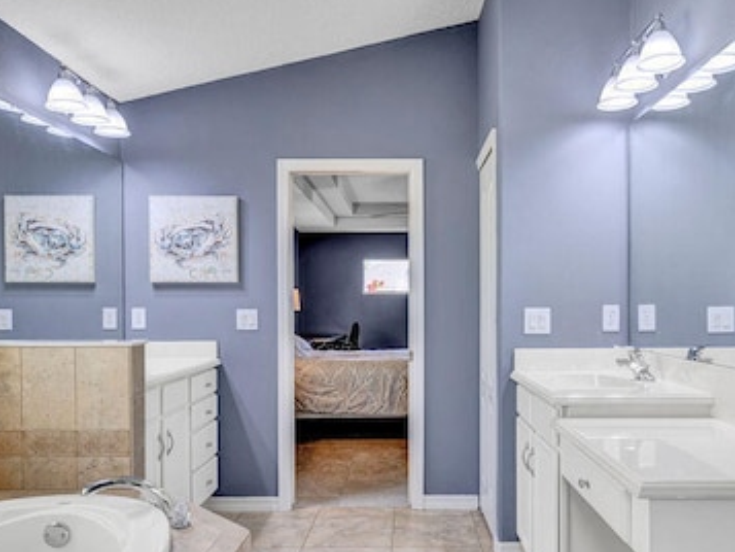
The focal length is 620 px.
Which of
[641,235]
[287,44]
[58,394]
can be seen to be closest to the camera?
[58,394]

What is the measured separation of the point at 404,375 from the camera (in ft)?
16.9

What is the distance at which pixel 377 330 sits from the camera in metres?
8.71

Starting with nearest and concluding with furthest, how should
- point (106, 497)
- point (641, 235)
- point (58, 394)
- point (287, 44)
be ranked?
point (106, 497) → point (58, 394) → point (641, 235) → point (287, 44)

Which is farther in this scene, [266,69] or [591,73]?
[266,69]

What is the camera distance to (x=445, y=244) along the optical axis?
11.6 feet

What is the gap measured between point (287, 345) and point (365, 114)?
140 cm

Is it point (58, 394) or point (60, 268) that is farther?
point (60, 268)

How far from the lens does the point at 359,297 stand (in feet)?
28.7

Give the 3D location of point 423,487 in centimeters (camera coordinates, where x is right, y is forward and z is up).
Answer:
(33, 346, -122)

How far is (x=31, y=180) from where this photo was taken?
287 centimetres

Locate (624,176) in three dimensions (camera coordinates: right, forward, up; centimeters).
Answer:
(118, 277, 45)

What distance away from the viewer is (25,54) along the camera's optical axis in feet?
9.38

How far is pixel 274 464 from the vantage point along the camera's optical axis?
3.53m

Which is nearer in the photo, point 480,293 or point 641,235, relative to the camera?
point 641,235

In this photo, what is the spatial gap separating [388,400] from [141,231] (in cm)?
243

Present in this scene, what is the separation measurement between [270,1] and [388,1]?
1.95 ft

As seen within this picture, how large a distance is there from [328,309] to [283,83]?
208 inches

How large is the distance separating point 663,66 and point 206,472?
2894 millimetres

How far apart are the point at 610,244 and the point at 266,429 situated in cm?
213

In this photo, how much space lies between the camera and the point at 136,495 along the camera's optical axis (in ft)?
6.94

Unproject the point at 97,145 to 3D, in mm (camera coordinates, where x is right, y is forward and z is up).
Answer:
(-1430, 3490, 686)

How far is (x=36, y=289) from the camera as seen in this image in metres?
2.84
